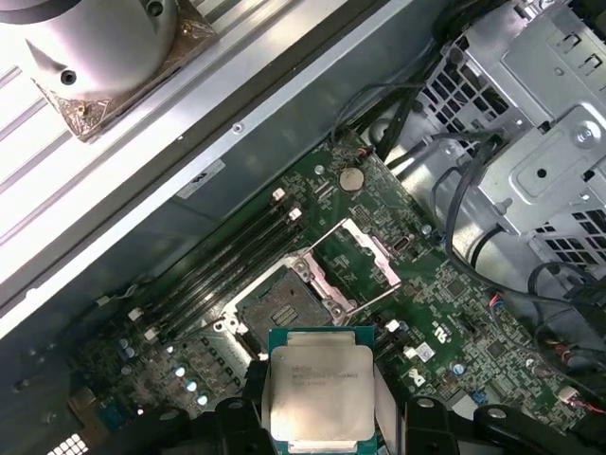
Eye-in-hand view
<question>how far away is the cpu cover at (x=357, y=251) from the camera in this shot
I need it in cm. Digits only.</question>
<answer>30.9</answer>
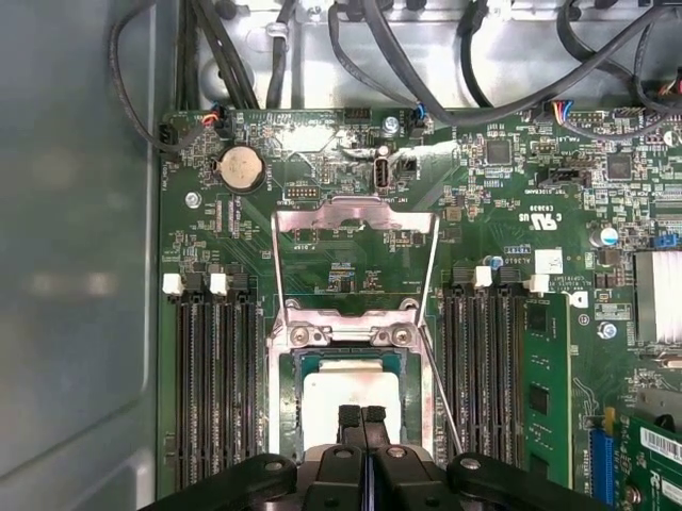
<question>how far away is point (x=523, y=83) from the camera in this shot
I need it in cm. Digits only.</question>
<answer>21.8</answer>
